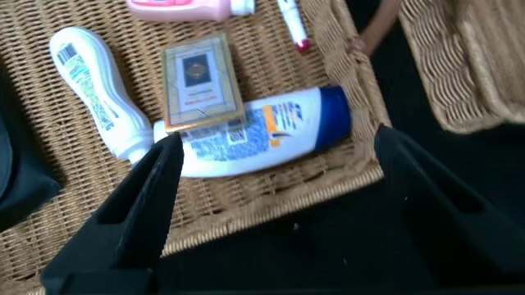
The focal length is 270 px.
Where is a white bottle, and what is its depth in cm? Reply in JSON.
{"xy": [93, 90], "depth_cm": 22.7}
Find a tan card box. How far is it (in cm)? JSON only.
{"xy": [199, 86], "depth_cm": 21.7}
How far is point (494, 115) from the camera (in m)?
0.200
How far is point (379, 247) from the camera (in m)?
0.247
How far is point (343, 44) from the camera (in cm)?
21.0
